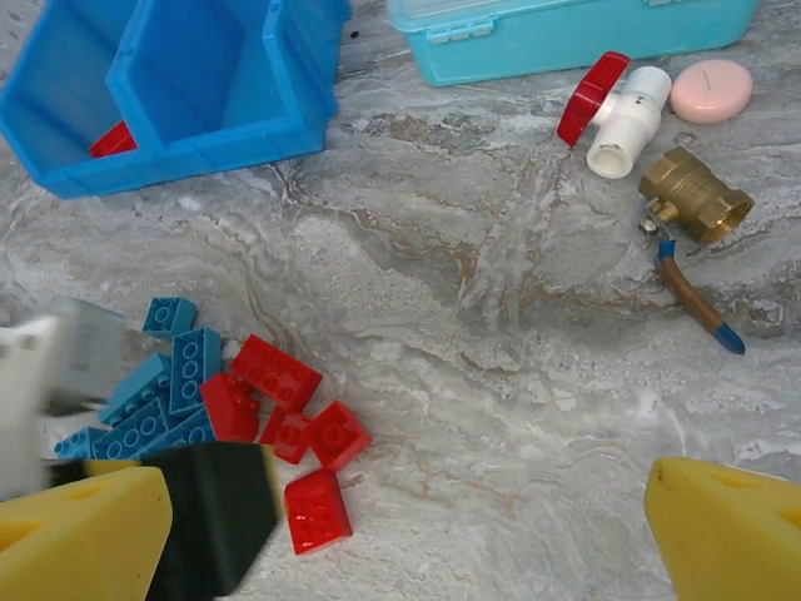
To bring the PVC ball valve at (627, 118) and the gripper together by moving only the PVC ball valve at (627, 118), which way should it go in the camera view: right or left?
left
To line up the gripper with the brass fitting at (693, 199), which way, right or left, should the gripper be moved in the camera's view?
right
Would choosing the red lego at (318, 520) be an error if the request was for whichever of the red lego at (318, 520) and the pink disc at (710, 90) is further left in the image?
no
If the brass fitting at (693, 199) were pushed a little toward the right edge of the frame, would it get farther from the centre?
yes
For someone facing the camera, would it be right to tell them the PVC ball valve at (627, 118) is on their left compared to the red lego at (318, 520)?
yes
